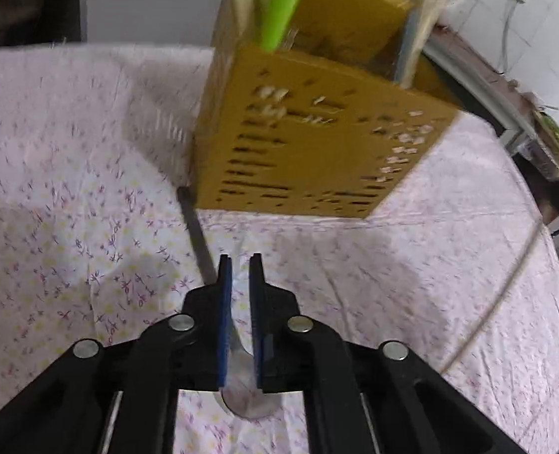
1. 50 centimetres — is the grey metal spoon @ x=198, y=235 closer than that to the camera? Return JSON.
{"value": true}
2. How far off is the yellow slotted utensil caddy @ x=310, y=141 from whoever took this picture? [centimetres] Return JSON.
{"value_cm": 17.2}
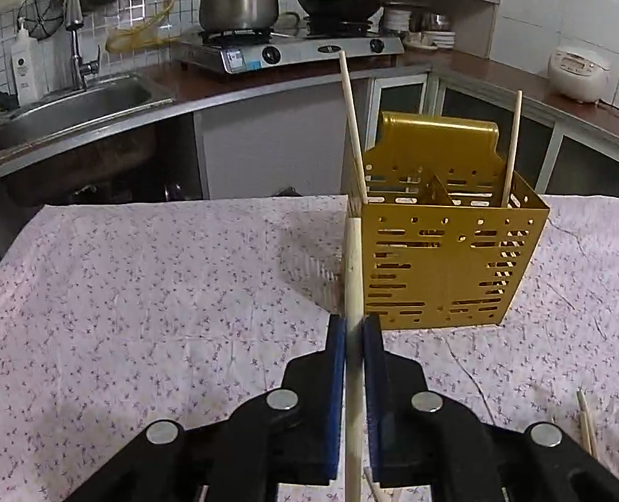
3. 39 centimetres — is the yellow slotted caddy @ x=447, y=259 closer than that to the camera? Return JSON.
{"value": true}
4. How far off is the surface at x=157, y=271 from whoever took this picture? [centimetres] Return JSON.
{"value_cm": 37.6}
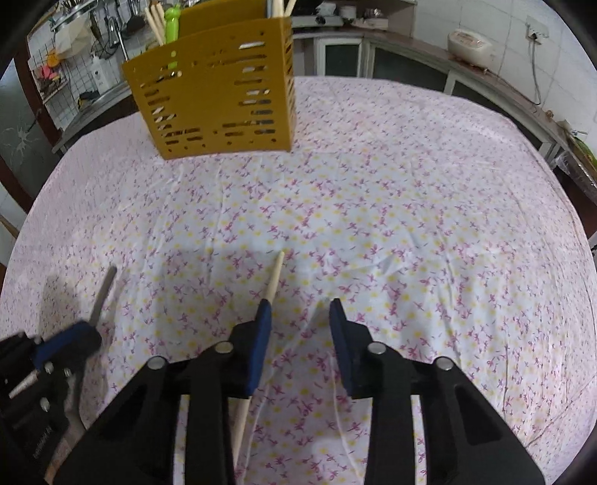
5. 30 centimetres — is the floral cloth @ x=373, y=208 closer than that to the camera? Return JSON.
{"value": true}
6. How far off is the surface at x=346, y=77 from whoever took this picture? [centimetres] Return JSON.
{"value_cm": 31.7}
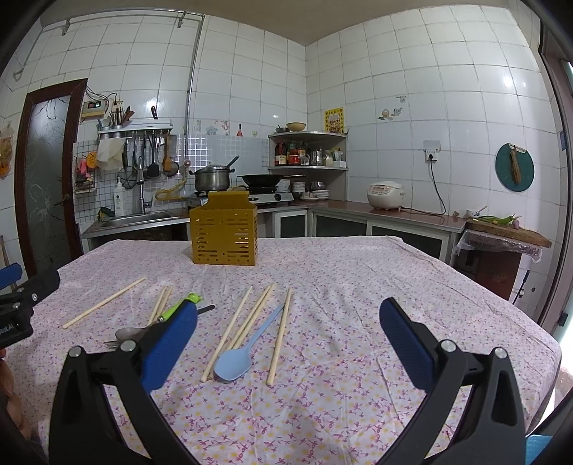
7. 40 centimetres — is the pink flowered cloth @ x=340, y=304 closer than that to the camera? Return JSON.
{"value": true}
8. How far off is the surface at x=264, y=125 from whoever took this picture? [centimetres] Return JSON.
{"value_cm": 195.9}
